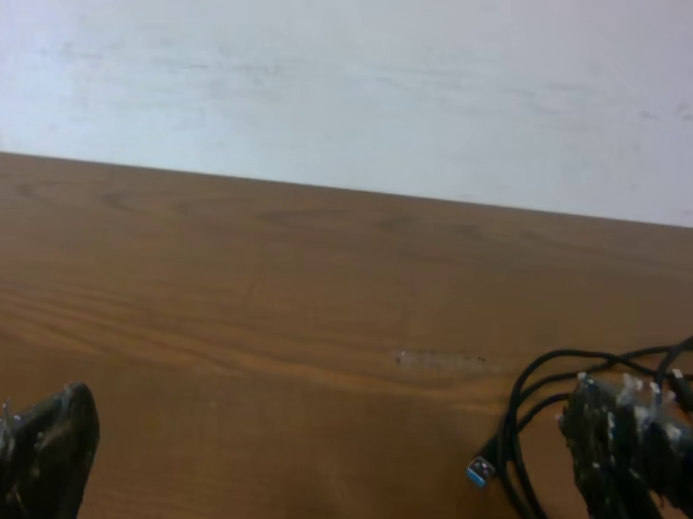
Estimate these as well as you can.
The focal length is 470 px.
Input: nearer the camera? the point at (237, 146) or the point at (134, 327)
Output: point at (134, 327)
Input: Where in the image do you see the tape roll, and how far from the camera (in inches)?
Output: No tape roll visible
